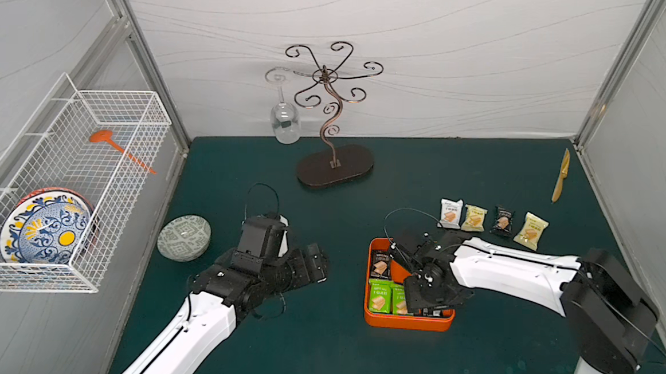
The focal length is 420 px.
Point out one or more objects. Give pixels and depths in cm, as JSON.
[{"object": "green patterned ceramic bowl", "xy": [183, 238], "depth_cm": 100.2}, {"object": "brown metal glass stand", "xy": [328, 169], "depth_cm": 114.9}, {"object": "white wire basket", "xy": [54, 204], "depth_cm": 62.4}, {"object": "wooden knife", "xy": [557, 192], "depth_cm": 111.8}, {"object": "blue yellow painted plate", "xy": [49, 225], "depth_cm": 63.3}, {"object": "orange plastic spoon", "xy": [102, 137], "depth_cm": 79.4}]
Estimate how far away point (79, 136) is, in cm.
77.5
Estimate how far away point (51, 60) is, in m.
0.74
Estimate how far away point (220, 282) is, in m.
0.58
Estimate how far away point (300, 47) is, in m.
0.97
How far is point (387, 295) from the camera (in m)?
0.90
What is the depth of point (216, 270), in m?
0.59
